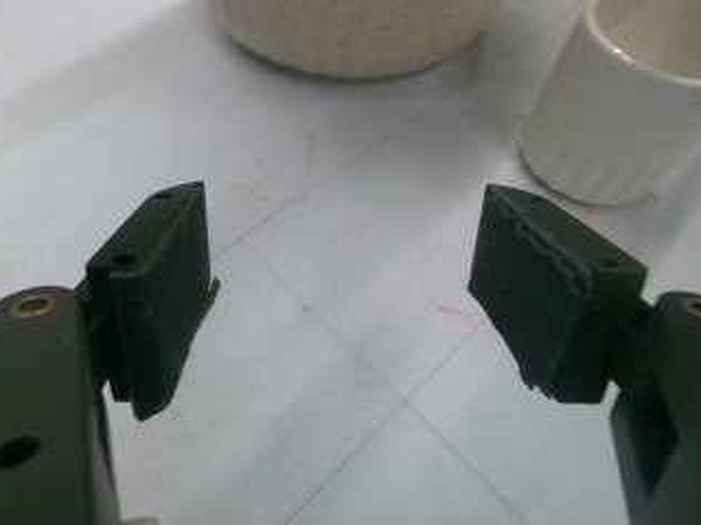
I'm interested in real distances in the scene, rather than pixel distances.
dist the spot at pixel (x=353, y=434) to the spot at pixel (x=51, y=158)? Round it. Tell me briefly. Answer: 0.18 m or so.
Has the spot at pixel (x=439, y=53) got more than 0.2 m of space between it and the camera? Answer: Yes
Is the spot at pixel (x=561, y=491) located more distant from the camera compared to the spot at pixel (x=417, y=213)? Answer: No
